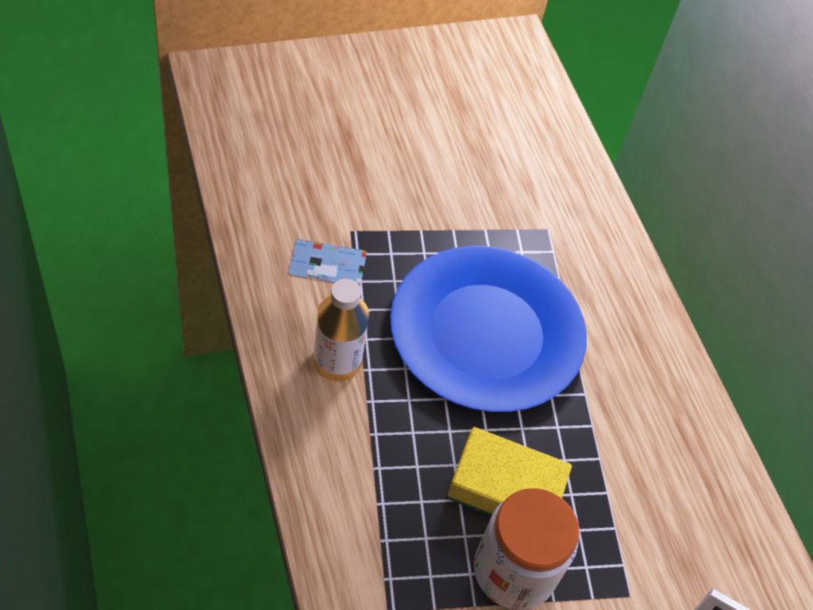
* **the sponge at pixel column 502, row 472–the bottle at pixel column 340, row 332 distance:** 9 inches
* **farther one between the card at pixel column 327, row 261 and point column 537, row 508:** The card at pixel column 327, row 261
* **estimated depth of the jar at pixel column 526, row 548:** 40 inches
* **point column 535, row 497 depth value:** 41 inches
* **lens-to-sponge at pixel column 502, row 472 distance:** 45 inches
